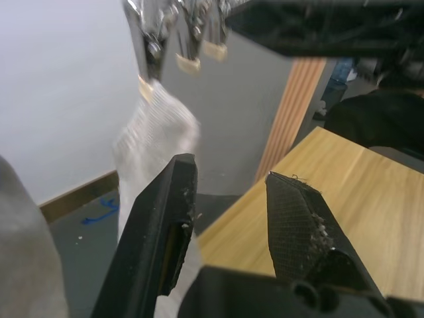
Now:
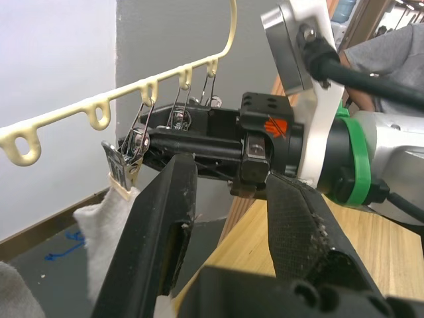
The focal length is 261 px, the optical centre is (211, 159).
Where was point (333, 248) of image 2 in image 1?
on the gripper
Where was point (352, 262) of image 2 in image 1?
on the gripper
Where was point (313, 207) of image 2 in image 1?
on the gripper
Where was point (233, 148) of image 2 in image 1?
moved
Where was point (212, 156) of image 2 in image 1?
moved
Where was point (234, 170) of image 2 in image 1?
moved
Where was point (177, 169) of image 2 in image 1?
on the gripper
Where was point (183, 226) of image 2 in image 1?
on the gripper
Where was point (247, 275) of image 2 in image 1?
on the gripper
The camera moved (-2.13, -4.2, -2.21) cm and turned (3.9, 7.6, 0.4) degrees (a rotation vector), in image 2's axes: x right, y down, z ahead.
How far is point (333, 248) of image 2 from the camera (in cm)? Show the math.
In image 1: it moves with the camera, so can't triangulate
Estimated depth: about 6.0 cm
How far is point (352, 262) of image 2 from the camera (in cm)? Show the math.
In image 1: it moves with the camera, so can't triangulate
Estimated depth: about 6.0 cm
